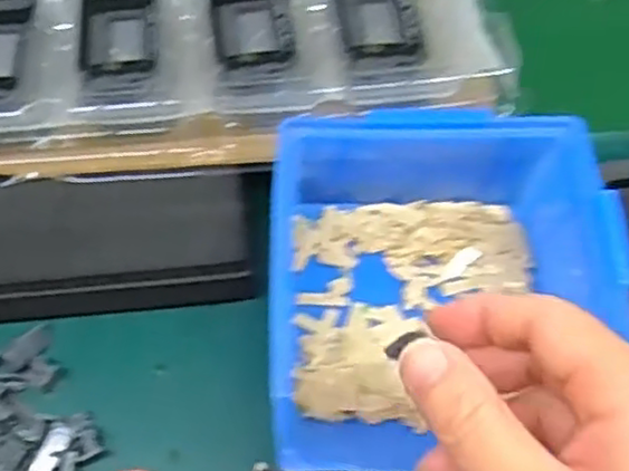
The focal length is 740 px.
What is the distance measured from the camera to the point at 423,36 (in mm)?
328

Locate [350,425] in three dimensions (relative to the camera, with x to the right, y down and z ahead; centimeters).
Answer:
(1.4, 7.6, 30.4)

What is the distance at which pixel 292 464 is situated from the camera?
0.865 feet

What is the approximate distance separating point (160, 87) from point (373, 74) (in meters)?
0.093

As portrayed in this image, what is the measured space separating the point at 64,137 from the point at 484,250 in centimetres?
19.2

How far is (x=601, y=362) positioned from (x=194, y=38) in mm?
217

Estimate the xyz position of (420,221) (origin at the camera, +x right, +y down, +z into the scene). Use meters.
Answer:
(0.048, -0.007, 0.343)

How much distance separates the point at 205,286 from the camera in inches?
12.46

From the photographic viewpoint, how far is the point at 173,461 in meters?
0.302

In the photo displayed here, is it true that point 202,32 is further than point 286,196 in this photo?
Yes

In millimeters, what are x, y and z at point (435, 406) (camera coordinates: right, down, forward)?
(33, 47, 211)

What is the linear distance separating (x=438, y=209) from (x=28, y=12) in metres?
0.213

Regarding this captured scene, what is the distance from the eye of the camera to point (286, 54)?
1.075 feet

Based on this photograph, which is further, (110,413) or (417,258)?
(417,258)

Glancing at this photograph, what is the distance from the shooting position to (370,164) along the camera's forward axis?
32.8 cm

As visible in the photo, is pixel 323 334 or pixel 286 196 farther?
pixel 323 334

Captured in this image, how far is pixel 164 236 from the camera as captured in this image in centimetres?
31.0

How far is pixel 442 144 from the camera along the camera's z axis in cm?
31.1

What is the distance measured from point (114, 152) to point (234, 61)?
6.6 centimetres

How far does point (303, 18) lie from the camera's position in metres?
0.335

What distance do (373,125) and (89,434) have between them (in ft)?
0.559
